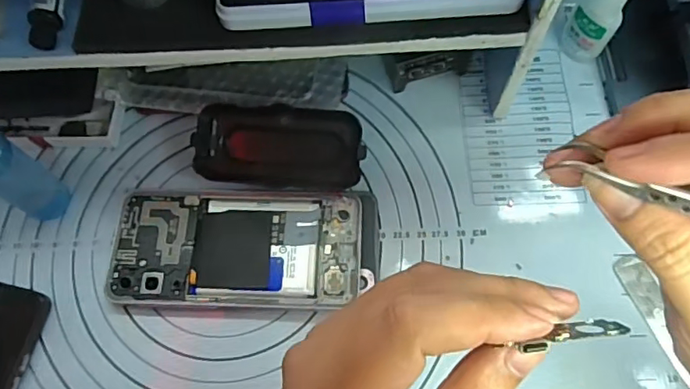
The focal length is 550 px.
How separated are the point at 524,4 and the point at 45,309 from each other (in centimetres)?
33.8

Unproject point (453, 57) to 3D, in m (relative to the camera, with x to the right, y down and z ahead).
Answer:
(0.074, -0.094, 0.374)

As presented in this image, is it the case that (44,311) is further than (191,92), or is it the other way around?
(191,92)

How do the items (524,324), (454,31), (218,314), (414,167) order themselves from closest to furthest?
(524,324), (454,31), (218,314), (414,167)

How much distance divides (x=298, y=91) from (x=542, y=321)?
258 millimetres

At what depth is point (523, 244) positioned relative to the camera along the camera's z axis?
0.353 meters

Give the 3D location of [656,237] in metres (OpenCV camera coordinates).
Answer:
(0.103, 0.014, 0.182)

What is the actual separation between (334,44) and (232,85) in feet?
0.351

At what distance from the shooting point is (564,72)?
0.398m

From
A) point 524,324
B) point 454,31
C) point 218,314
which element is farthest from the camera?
point 218,314

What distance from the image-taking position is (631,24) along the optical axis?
1.297 feet

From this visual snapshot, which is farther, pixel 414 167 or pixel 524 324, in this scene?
pixel 414 167

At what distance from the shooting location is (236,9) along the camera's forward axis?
29.9 centimetres

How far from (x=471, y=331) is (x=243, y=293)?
206 mm

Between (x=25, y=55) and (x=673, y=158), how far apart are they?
32.7cm

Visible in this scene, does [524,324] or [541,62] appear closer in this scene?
[524,324]

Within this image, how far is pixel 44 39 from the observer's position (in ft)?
1.006

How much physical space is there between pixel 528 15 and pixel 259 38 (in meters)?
0.148

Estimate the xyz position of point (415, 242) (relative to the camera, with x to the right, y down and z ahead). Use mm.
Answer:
(46, 31, 358)

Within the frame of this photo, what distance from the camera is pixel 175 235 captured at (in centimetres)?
35.5

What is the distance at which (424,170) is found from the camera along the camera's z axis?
37.7 cm

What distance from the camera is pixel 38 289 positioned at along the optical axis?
0.351 metres

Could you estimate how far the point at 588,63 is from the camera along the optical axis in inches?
15.59
